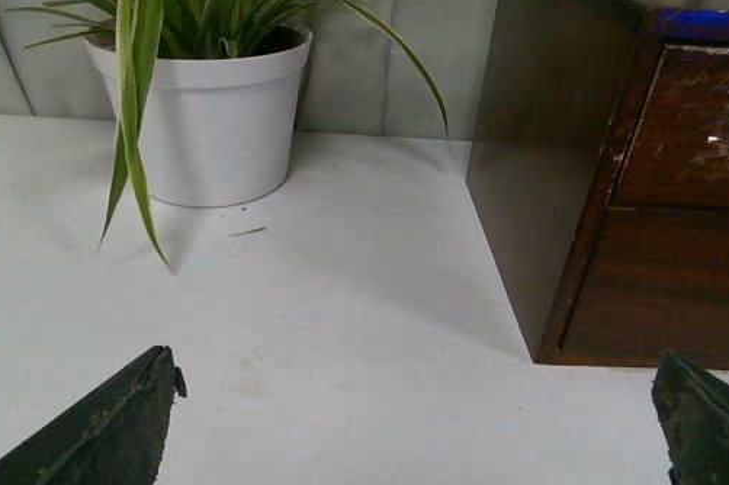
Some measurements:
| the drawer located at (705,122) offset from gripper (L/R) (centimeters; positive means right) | 15.2 |
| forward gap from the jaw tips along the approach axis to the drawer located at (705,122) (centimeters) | 18.3 |
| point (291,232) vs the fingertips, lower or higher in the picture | higher |
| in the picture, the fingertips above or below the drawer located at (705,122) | below |
